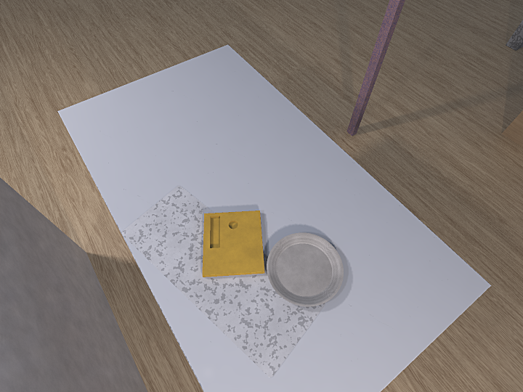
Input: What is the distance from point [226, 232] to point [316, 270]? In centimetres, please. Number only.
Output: 25
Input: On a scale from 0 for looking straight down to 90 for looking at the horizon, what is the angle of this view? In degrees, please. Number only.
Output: 33
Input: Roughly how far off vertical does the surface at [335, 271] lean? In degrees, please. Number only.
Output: 62
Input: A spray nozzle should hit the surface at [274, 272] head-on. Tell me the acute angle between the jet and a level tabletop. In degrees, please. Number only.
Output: 63
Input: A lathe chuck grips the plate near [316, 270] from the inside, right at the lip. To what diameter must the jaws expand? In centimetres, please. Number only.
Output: 18
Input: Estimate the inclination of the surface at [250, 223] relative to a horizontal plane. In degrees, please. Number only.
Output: 0
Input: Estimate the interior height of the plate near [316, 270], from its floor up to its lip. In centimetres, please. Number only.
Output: 1
